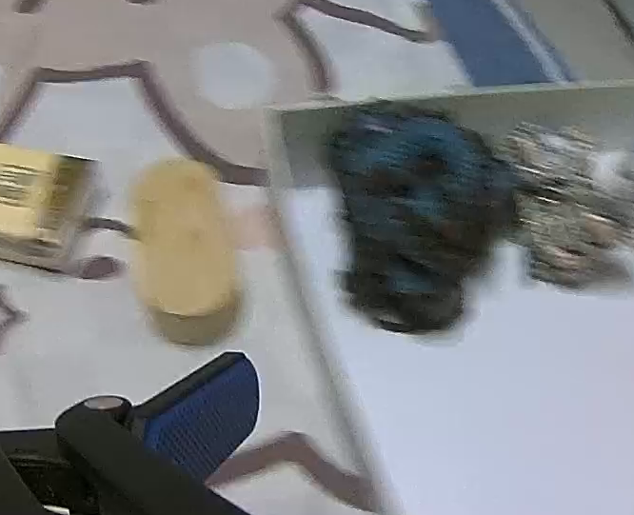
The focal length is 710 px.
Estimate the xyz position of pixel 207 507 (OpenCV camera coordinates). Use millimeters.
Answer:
(-14, 28, 78)

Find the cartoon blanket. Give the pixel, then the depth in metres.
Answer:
(67,33), 0.420 metres

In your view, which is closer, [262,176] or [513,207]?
[513,207]

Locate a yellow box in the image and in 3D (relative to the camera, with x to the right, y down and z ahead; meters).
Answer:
[14, 205], at (-0.143, -0.021, 0.310)

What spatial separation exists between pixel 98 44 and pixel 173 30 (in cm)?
4.9

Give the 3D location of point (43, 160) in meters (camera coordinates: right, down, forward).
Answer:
(-0.135, -0.043, 0.327)

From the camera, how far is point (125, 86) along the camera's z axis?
15.45 inches

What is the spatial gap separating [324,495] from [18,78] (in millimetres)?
296

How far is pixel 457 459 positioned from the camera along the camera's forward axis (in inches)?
10.33

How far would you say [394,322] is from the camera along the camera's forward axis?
0.295 meters

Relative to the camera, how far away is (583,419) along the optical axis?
0.273 meters

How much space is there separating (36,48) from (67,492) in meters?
0.378

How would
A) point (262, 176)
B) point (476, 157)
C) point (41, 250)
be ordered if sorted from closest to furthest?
point (476, 157)
point (41, 250)
point (262, 176)

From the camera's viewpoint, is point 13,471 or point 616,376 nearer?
point 13,471

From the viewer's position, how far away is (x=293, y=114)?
1.005 ft

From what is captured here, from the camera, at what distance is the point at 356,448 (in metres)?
0.267

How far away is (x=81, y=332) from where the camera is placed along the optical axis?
0.300 metres

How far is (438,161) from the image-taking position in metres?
0.281

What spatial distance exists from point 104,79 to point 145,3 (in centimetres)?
7.8
